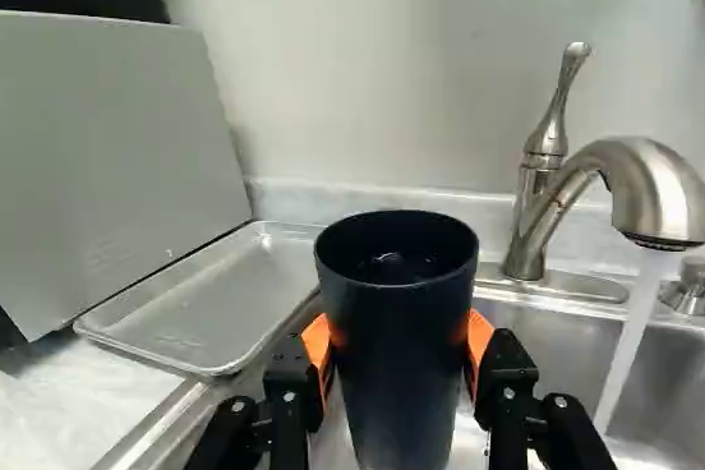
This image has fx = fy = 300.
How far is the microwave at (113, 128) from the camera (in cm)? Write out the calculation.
Real size ≈ 31.3 cm
Edge pixels: (113, 19), (113, 293)
Apparent size = 293 − 19 = 274 px
Distance from the camera = focal length × real size / apparent size = 300 × 31.3 / 274 = 34.3 cm
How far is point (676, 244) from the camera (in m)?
0.161
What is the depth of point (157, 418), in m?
0.261
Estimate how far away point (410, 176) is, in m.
0.510
